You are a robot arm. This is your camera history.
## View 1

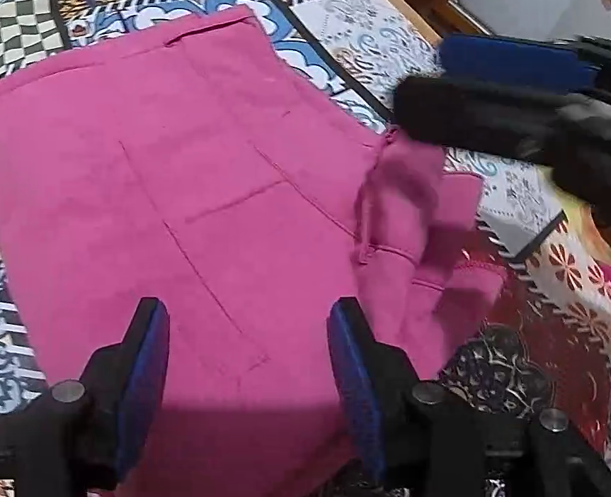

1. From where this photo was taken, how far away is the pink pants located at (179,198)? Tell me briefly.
The pink pants located at (179,198) appears at a camera distance of 154 mm.
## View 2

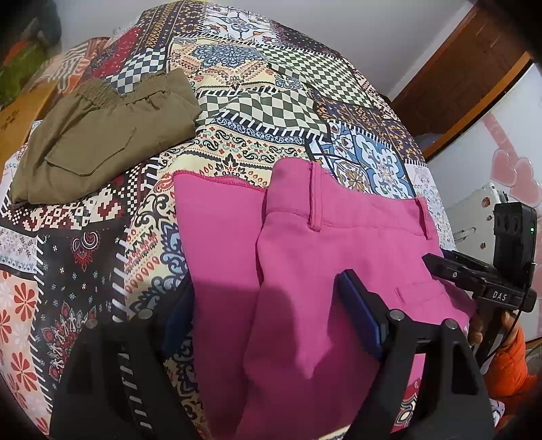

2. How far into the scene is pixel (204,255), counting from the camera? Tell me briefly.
Measured from the camera, pixel (204,255) is 104 mm away.
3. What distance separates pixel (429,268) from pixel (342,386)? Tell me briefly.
The real-world distance between pixel (429,268) and pixel (342,386) is approximately 142 mm.
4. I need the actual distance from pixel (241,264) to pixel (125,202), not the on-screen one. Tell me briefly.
The distance separating pixel (241,264) and pixel (125,202) is roughly 121 mm.
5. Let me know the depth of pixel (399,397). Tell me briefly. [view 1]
The distance from the camera to pixel (399,397) is 81 mm.
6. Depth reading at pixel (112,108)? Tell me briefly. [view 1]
In camera coordinates, pixel (112,108) has a depth of 178 mm.
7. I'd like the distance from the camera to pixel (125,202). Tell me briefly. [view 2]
The depth of pixel (125,202) is 145 mm.
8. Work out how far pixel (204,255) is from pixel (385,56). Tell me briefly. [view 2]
The distance separating pixel (204,255) and pixel (385,56) is roughly 2234 mm.
